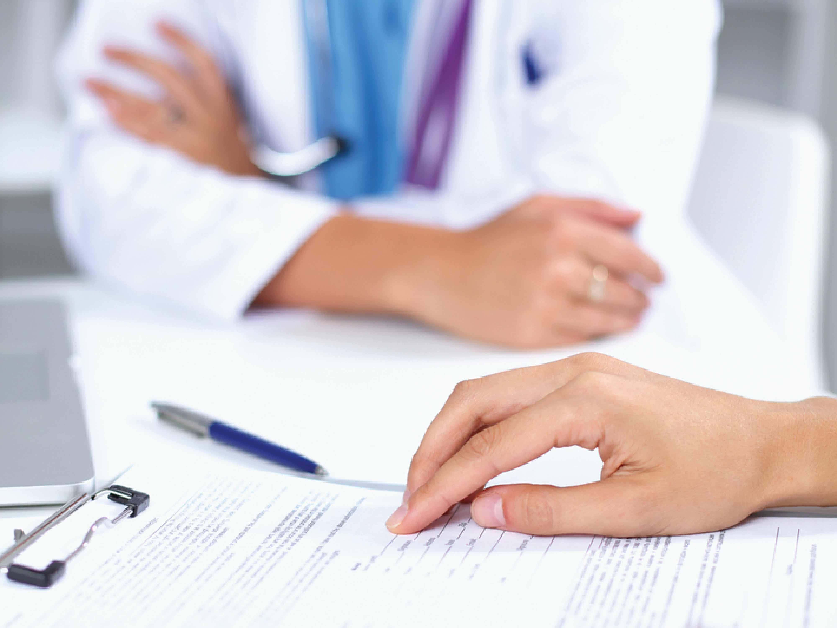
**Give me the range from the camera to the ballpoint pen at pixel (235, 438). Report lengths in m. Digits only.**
0.771

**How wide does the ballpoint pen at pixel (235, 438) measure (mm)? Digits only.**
11

